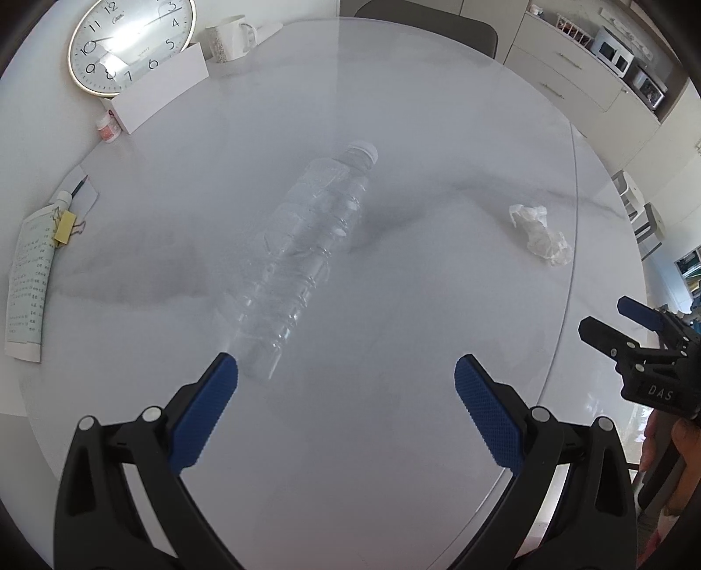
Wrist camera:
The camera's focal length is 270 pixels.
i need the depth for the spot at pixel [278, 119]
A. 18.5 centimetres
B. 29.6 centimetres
B
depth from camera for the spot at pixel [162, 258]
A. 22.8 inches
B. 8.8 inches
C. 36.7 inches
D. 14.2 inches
B
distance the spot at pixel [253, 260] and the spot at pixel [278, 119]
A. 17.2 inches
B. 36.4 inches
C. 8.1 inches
C
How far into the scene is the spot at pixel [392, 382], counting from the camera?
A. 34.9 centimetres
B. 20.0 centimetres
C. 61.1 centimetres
B
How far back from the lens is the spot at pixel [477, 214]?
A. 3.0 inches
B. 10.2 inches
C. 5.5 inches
B
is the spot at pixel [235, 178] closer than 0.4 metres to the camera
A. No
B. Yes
B
